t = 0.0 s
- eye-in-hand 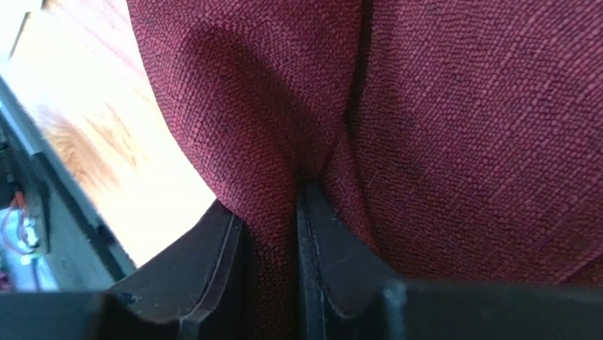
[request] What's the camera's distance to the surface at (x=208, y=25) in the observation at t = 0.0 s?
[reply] Roughly 12.1cm.
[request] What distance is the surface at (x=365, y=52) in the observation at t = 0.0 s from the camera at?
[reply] I'd say 13.0cm.
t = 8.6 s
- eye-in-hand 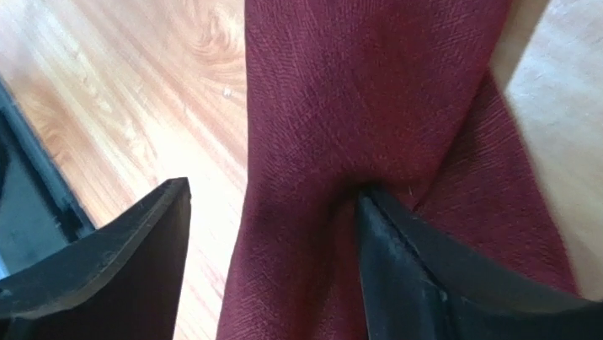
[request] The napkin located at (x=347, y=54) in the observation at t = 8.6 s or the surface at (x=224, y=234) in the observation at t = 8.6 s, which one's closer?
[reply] The napkin located at (x=347, y=54) in the observation at t = 8.6 s is nearer.
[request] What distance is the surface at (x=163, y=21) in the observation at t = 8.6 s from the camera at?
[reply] Its depth is about 24.6cm.
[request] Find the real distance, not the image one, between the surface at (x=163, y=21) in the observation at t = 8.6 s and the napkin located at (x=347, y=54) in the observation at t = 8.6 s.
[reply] Best guess: 13.9cm.
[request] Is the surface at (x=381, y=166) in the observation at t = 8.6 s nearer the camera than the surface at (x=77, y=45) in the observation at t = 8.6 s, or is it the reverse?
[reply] the surface at (x=381, y=166) in the observation at t = 8.6 s
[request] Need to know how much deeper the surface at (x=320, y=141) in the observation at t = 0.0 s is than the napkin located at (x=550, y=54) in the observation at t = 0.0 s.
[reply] 3.8cm, approximately.
